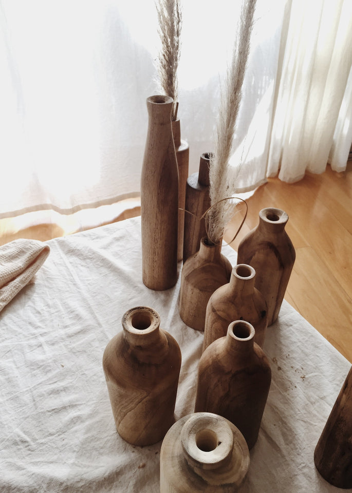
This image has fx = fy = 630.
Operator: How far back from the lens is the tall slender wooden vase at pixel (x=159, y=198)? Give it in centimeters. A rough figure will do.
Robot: Maybe 109 centimeters.
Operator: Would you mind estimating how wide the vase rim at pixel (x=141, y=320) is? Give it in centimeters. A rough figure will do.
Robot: 5 centimeters
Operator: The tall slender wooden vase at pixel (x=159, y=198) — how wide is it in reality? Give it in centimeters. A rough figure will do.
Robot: 6 centimeters
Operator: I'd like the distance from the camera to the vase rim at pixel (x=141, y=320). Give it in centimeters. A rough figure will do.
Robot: Somewhere near 87 centimeters.
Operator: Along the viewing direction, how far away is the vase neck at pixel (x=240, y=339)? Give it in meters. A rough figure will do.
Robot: Roughly 0.83 meters from the viewpoint.
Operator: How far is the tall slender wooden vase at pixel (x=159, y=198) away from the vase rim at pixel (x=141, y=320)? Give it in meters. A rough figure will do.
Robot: I get 0.28 meters.
